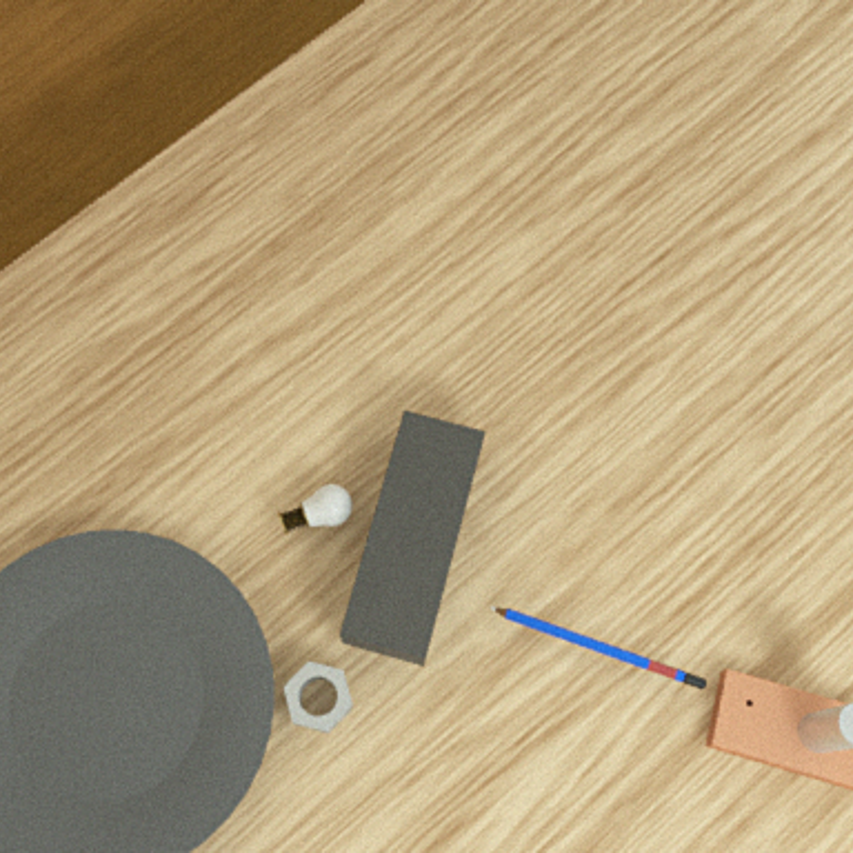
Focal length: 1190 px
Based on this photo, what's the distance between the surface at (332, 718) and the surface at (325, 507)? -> ~133 millimeters
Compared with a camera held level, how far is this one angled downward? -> ~72°
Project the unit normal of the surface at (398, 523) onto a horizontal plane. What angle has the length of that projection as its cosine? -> ~90°
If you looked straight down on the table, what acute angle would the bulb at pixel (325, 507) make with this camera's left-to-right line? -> ~22°
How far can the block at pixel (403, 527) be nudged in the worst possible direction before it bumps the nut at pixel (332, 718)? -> ~18 millimeters
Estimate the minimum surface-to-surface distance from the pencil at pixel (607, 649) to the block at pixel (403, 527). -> ~32 millimeters
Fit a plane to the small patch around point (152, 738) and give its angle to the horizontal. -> ~0°
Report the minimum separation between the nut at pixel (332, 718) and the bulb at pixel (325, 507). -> ~84 millimeters
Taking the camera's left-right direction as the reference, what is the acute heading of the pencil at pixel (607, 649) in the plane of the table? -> ~19°
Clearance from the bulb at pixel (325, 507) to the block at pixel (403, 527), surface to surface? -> ~17 millimeters
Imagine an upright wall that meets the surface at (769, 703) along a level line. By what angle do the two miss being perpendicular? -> ~0°
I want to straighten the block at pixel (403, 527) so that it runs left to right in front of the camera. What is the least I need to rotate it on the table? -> ~75°
